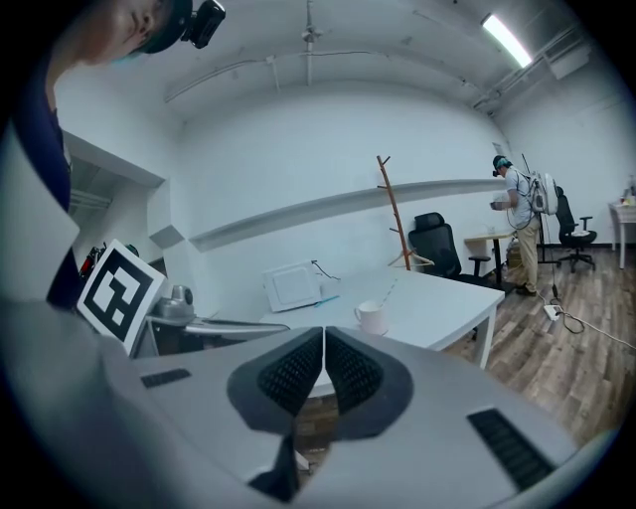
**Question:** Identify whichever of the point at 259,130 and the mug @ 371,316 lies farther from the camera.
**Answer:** the point at 259,130

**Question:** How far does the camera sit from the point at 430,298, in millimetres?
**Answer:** 528 mm

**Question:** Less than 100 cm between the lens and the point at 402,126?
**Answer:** no

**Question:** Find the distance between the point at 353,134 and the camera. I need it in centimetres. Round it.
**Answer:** 128 cm

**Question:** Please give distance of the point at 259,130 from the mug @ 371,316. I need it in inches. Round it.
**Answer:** 72 in

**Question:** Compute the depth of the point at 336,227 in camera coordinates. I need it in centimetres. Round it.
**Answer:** 141 cm

